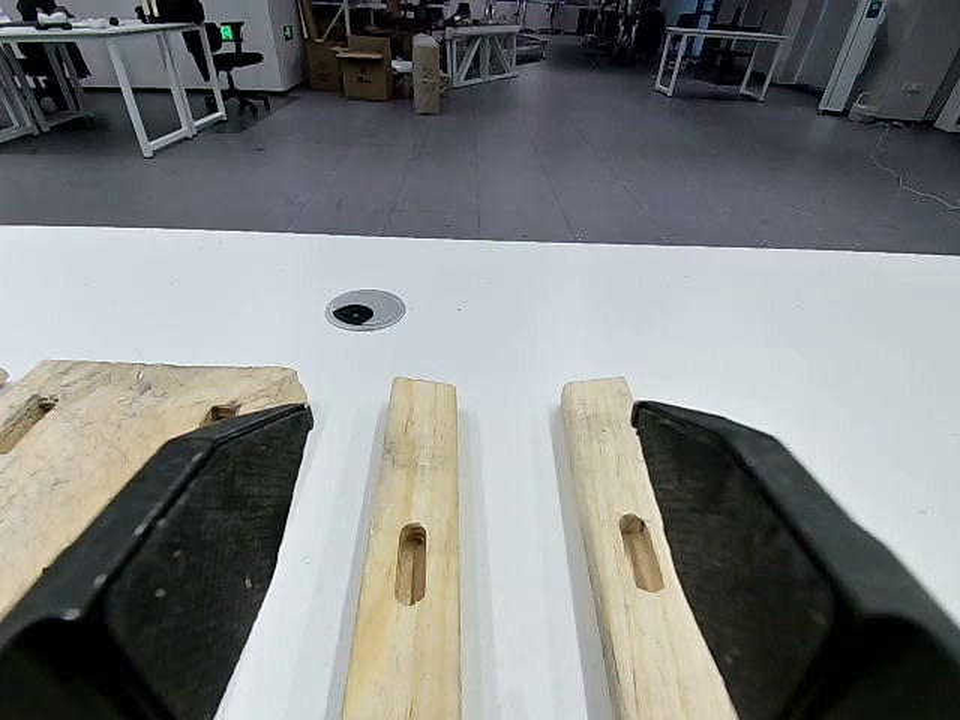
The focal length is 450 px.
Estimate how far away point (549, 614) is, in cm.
17.9
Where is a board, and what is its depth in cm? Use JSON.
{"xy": [662, 671], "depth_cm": 15.0}
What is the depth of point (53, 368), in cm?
24.2
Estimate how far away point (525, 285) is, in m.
0.380
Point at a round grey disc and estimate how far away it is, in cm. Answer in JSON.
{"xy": [362, 311], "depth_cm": 34.1}
